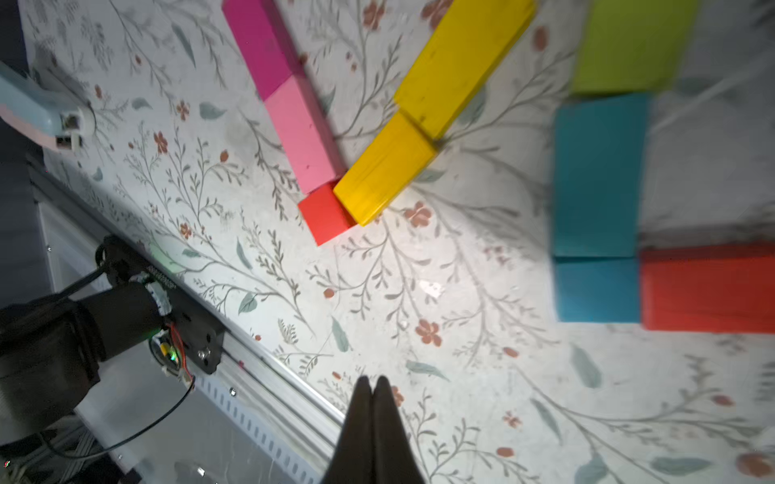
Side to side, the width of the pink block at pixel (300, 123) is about 31 mm.
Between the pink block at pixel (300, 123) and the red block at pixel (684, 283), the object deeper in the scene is the pink block.
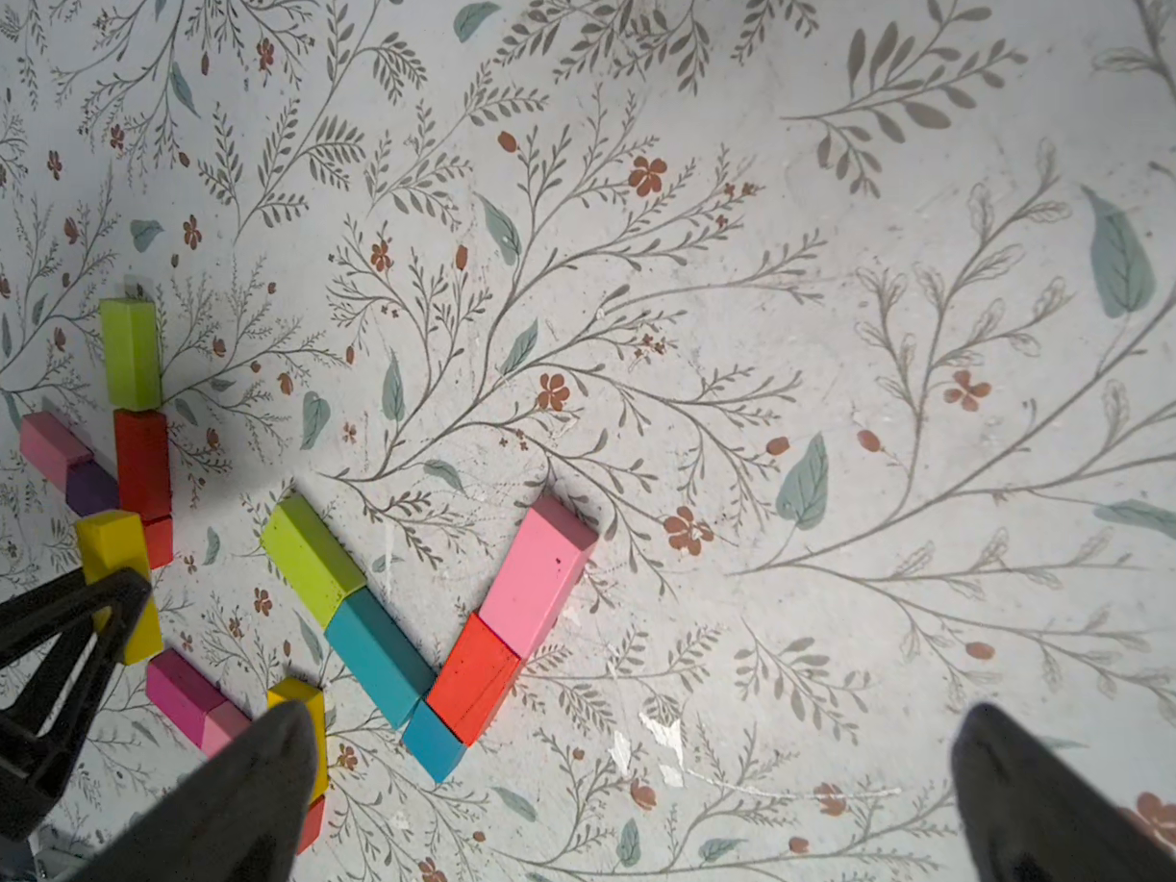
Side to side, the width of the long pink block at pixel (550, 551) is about 31 mm.
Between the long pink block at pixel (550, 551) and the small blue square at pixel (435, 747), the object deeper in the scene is the small blue square.
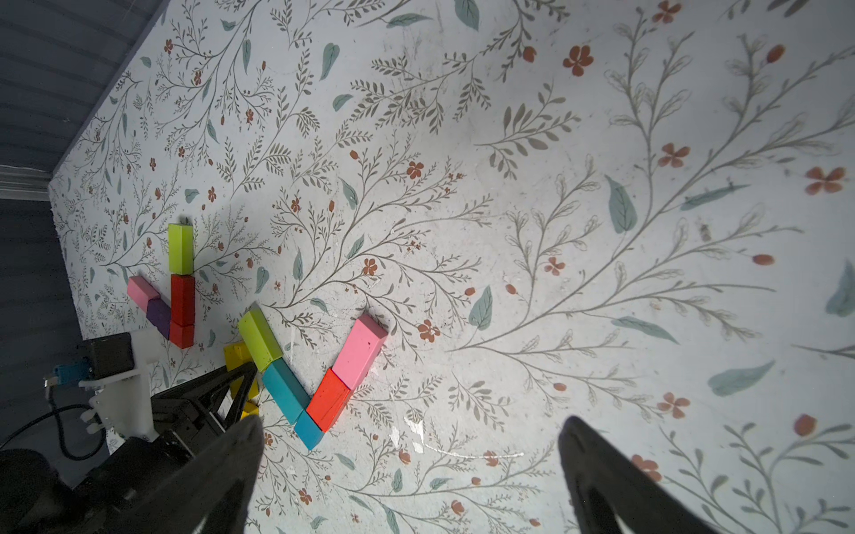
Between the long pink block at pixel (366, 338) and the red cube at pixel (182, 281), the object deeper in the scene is the red cube.
